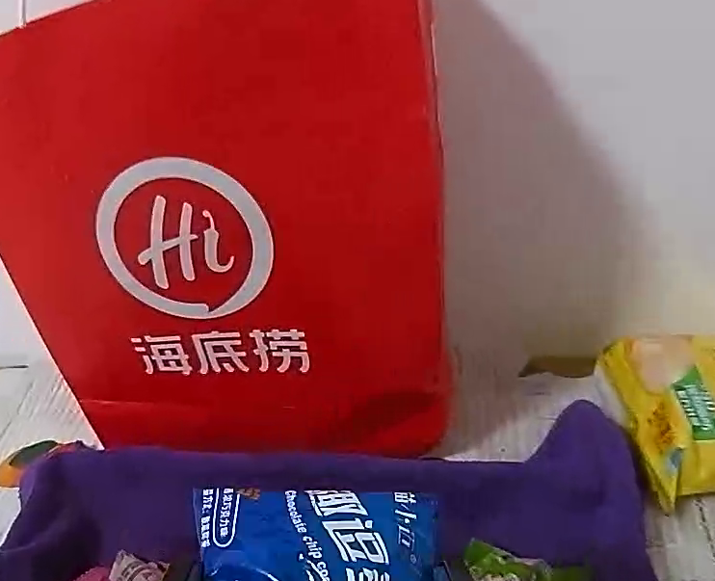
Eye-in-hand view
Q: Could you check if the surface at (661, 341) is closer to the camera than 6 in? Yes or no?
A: No
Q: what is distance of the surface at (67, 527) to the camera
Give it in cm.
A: 28.6 cm
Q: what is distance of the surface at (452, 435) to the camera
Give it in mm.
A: 355 mm
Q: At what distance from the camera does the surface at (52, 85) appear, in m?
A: 0.220 m
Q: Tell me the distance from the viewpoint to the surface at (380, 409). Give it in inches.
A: 12.1 in
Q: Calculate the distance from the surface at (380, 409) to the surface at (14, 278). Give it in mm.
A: 211 mm
